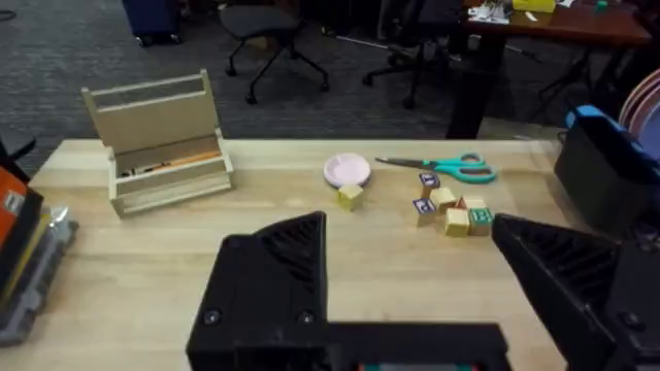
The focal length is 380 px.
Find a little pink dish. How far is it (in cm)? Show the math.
Pixel: (347, 169)
Endpoints: (324, 170), (370, 170)
Apparent span = 370 - 324 = 46 px
True span ≈ 8.1 cm
Distance from the camera = focal length * true span / apparent span = 380 * 8.1 / 46 = 66.9 cm
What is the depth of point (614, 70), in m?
2.436
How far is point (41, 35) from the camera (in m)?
3.385
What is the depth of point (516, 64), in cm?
295.1
